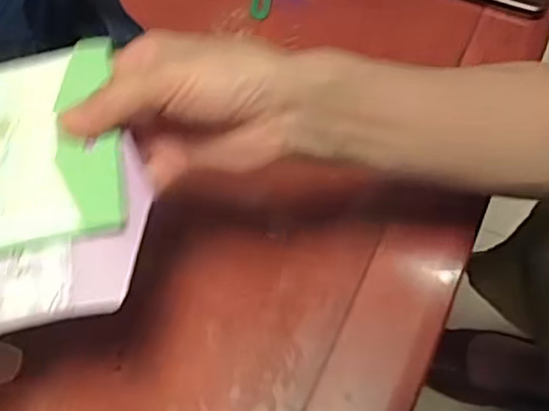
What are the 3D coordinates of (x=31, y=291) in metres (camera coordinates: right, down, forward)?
(-0.104, 0.037, 0.287)

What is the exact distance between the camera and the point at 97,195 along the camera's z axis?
0.974 feet

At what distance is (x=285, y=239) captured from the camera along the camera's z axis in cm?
45.8

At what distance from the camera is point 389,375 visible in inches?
16.28

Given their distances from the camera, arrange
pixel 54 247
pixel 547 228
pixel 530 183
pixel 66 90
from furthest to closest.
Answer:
pixel 547 228 > pixel 530 183 > pixel 66 90 > pixel 54 247

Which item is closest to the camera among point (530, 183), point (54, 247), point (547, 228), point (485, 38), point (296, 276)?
point (54, 247)

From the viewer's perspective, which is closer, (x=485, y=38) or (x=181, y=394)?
(x=181, y=394)

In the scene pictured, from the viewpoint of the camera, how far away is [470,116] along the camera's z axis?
0.366 metres

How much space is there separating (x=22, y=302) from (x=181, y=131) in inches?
4.15

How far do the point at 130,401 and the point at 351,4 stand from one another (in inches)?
13.83

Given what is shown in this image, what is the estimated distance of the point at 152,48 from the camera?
316 mm

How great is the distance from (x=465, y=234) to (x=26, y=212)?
10.85 inches

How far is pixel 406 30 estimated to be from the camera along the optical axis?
556 millimetres

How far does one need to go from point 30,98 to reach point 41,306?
0.104 meters

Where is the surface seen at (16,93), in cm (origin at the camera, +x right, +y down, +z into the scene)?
(-12.7, -5.5, 32.5)

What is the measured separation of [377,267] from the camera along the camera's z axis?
0.433 meters

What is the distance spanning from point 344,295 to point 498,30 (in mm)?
271

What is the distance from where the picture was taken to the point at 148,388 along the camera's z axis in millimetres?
411

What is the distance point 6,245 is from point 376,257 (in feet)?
0.757

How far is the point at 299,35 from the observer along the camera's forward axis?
54.5 cm

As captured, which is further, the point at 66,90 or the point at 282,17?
the point at 282,17

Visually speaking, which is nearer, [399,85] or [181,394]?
[399,85]

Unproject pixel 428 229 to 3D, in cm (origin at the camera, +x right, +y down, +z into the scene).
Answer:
(9.9, 1.5, 44.9)
